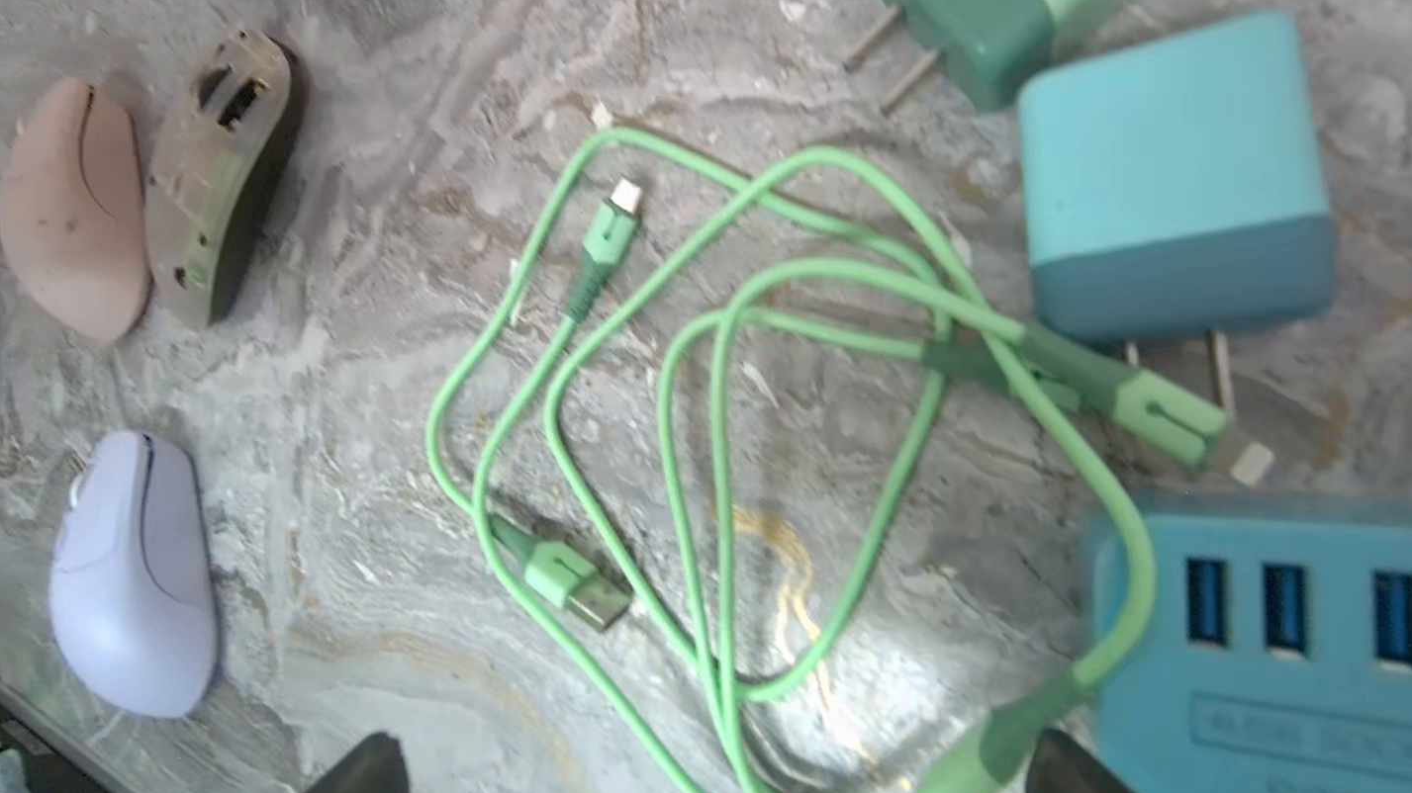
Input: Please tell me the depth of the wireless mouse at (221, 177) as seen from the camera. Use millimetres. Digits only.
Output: 245
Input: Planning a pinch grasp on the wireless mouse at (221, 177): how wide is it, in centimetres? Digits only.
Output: 4.7
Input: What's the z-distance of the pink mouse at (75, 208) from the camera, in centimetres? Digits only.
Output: 28.0
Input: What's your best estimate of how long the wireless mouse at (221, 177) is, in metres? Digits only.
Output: 0.111
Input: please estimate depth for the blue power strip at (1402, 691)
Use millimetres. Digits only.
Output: 95
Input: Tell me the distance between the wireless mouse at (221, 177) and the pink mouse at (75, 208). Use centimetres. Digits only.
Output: 9.6
